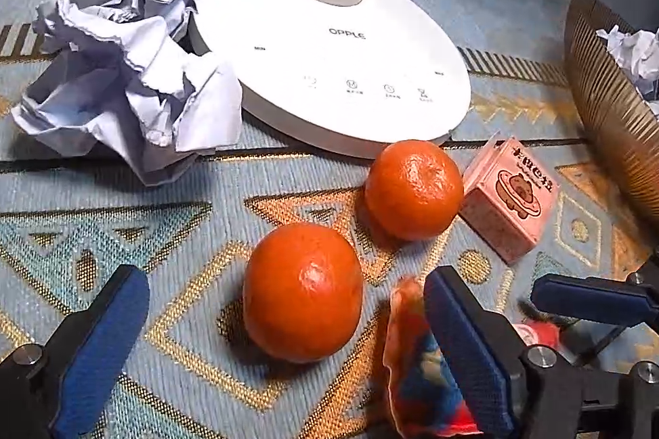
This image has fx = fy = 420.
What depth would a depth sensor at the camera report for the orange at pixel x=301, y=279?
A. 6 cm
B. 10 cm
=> B.
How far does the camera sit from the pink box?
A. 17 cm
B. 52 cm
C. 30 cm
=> A.
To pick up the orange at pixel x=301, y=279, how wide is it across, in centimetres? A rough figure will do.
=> 3 cm.
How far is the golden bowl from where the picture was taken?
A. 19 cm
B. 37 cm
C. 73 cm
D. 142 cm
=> A.
